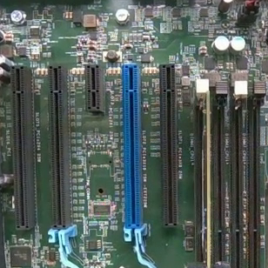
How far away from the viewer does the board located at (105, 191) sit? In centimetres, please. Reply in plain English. Along the camera's viewing axis, the board located at (105, 191) is 20.3cm out.
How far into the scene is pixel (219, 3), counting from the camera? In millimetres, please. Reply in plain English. Relative to the camera, pixel (219, 3) sits at a depth of 201mm.
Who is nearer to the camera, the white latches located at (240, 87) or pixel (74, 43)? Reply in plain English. Depth-wise, of the white latches located at (240, 87) and pixel (74, 43), the nearer is the white latches located at (240, 87).
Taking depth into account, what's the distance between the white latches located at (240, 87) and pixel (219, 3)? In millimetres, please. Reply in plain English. Taking depth into account, the white latches located at (240, 87) and pixel (219, 3) are 57mm apart.
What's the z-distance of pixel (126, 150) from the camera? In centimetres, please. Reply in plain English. In camera coordinates, pixel (126, 150) has a depth of 19.6cm.
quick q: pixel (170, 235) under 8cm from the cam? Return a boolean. False
